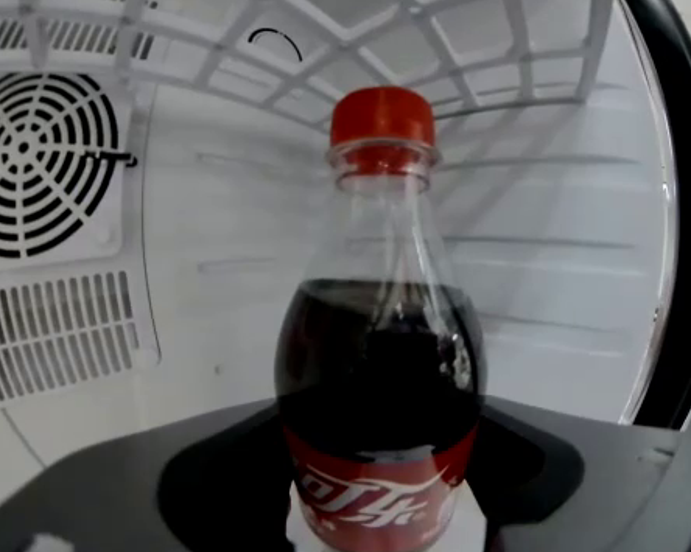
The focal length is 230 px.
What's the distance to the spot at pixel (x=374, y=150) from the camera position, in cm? 8.3 centimeters from the camera.
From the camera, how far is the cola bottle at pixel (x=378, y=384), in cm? It's roughly 7.0 centimeters from the lens.
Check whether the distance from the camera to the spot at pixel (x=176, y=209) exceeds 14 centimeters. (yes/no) no
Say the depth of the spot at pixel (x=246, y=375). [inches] 5.5 inches or so.
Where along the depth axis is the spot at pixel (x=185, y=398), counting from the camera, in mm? Roughly 112 millimeters from the viewpoint.
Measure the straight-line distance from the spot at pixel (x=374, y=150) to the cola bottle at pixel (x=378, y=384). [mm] Roughly 84 millimeters.
